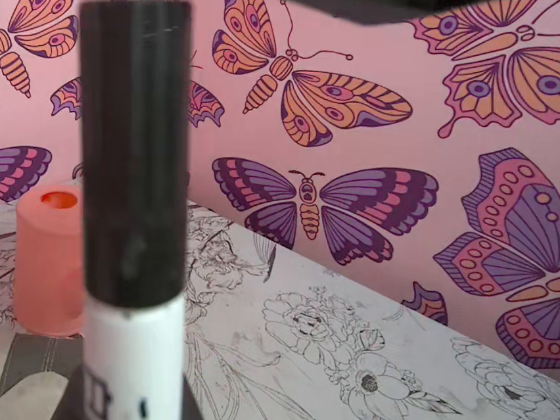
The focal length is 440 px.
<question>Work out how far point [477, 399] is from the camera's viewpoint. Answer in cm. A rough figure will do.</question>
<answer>~57cm</answer>
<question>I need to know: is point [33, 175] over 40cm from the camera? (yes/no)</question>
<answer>Yes</answer>
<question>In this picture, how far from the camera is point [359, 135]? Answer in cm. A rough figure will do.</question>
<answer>~68cm</answer>
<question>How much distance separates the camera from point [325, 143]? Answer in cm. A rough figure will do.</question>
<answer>~70cm</answer>
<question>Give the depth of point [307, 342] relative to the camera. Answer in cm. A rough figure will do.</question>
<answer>~55cm</answer>
